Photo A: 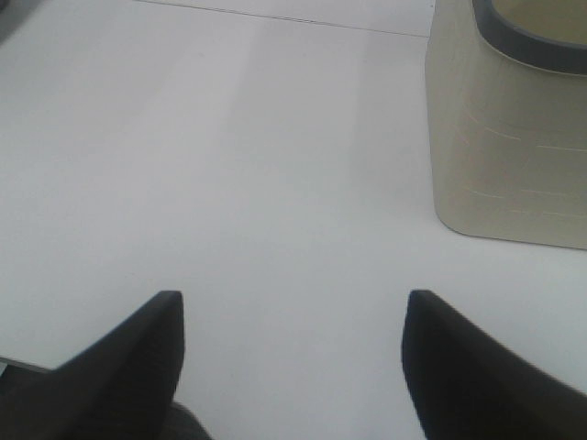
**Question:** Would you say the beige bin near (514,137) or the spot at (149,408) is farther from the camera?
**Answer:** The beige bin near (514,137)

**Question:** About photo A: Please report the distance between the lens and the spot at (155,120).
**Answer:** Around 0.532 meters

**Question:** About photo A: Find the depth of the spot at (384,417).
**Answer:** Around 0.331 meters

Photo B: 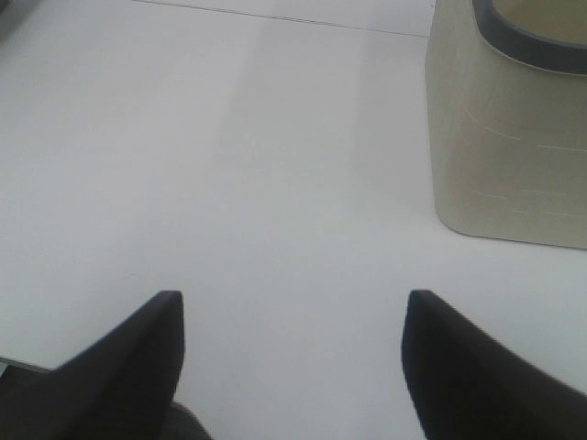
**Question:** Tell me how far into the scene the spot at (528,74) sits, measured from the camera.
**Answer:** Around 0.290 meters

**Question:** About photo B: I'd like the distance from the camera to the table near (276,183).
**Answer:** Around 0.471 meters

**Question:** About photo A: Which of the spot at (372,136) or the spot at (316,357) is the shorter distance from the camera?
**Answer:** The spot at (316,357)

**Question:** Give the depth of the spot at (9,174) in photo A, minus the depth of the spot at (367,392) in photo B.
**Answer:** 0.139 meters

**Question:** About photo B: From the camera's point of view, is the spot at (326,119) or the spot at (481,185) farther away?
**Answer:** The spot at (326,119)

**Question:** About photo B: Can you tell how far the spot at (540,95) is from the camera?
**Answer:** Around 0.300 meters

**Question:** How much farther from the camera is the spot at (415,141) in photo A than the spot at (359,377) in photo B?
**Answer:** 0.162 meters

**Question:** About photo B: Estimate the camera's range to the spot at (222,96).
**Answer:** Around 0.560 meters

